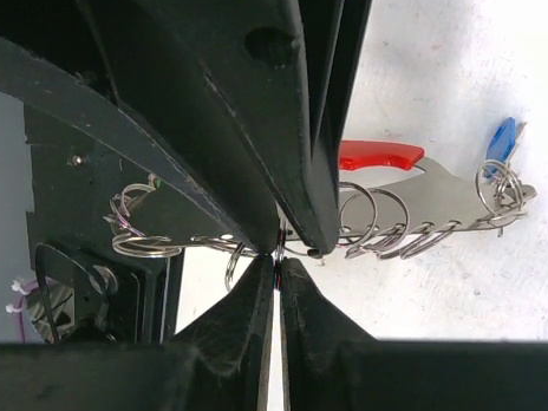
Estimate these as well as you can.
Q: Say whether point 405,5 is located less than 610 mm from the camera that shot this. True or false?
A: True.
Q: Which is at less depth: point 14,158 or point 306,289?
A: point 306,289
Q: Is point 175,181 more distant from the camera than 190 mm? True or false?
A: False.
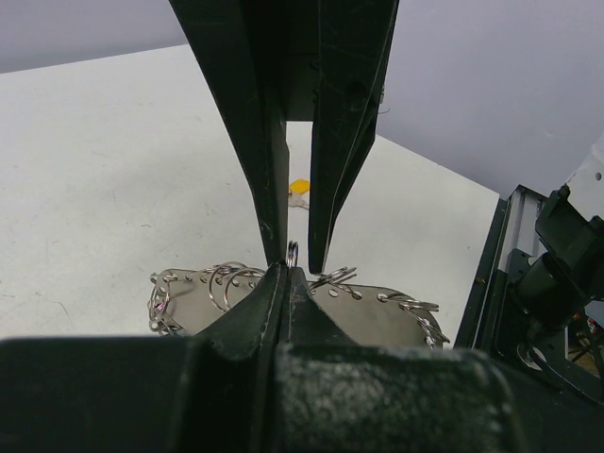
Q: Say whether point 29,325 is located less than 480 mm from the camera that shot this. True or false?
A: True.
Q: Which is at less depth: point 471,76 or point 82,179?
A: point 82,179
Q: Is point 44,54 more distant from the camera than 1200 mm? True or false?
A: False.
